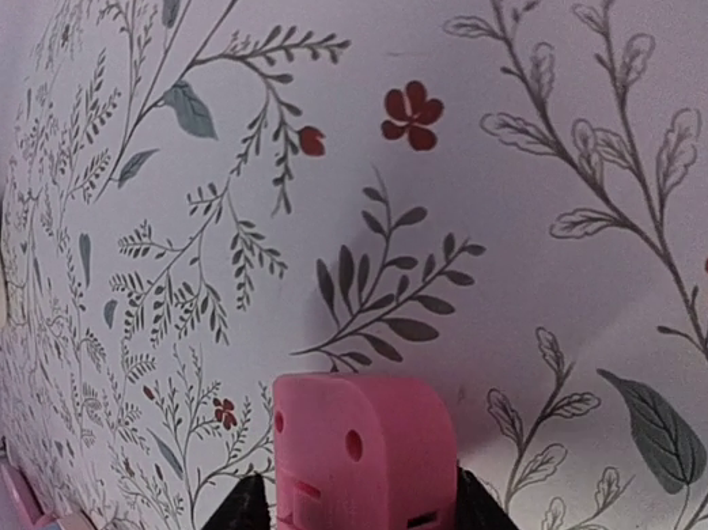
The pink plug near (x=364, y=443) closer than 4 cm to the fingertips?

Yes.

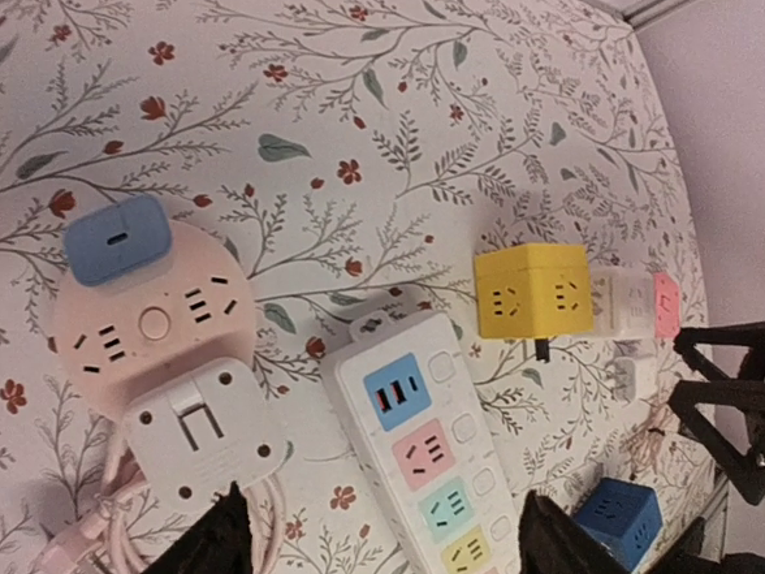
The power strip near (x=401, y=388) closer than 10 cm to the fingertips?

No.

